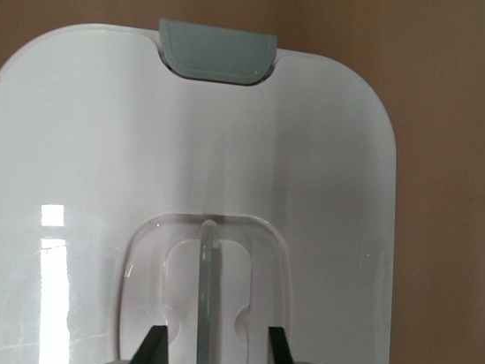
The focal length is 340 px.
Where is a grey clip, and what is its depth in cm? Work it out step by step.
Position in the image: (217, 53)
Opposite edges: (160, 46), (274, 63)
Span in the image = √((274 − 160)² + (63 − 46)²) = 115 px
Actual span ≈ 6.5 cm
Depth = focal length × actual span / span in the image = 340 × 6.5 / 115 = 19.2 cm
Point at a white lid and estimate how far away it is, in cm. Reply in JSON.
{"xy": [183, 159], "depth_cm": 19.2}
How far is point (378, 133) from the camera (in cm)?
21.6
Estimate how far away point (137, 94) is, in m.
0.187
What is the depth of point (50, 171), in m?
0.179
